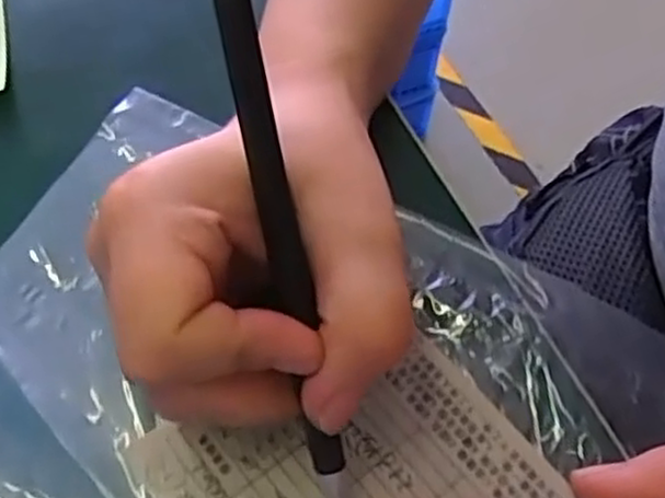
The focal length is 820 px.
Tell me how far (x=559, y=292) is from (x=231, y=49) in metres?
0.128

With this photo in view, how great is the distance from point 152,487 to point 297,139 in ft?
0.334

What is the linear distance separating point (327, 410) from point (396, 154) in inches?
4.52

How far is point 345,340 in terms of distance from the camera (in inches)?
7.46

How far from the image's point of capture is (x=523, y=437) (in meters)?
0.231

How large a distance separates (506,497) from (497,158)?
3.209ft

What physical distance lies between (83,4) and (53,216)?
0.336ft

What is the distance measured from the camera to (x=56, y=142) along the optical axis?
286 mm

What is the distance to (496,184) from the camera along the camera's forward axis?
3.979ft

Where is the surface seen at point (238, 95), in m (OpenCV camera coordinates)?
(-0.023, -0.036, 0.194)

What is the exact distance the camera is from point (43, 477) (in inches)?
8.73

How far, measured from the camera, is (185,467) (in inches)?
8.87

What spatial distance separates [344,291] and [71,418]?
94mm

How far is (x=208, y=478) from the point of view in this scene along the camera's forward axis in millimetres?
225

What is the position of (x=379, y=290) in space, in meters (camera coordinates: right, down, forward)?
(0.011, 0.010, 0.193)

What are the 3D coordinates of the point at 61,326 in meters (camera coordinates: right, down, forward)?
(-0.083, 0.024, 0.246)

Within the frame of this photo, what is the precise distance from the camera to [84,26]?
31.3 centimetres

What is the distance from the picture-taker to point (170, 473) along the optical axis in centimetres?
22.4
